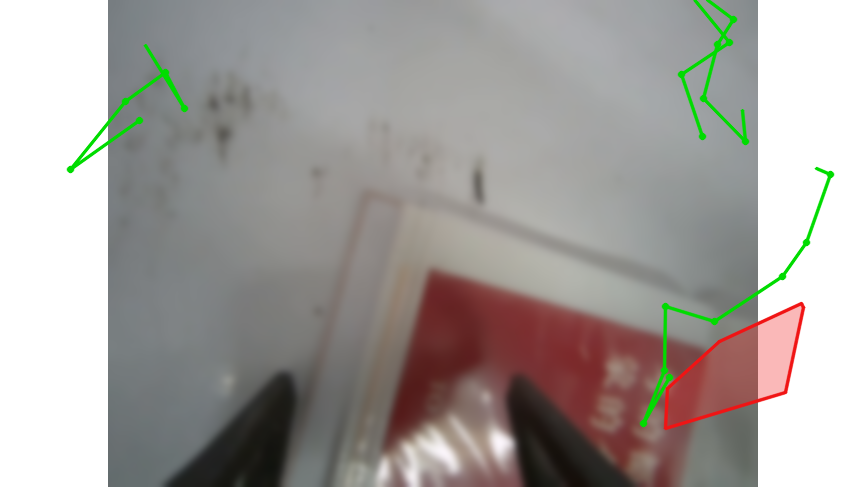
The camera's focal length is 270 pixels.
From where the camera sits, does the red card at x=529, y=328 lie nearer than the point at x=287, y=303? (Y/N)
N.
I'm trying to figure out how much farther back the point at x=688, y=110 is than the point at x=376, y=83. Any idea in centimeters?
7
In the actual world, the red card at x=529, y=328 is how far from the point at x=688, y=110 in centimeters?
16
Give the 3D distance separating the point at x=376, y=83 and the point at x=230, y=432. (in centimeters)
11
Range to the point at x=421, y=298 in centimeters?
11
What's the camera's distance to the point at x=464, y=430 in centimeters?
11
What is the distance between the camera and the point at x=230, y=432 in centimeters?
6
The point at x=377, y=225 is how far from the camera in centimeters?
11
